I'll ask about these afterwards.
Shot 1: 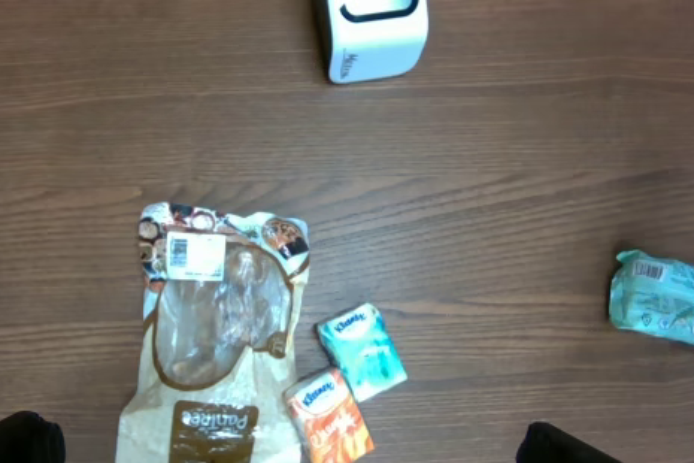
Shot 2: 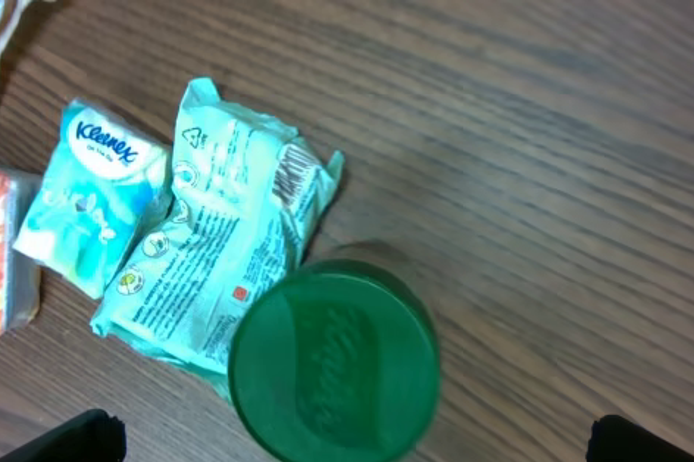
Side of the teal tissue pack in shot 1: right.
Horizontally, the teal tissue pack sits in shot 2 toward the left.
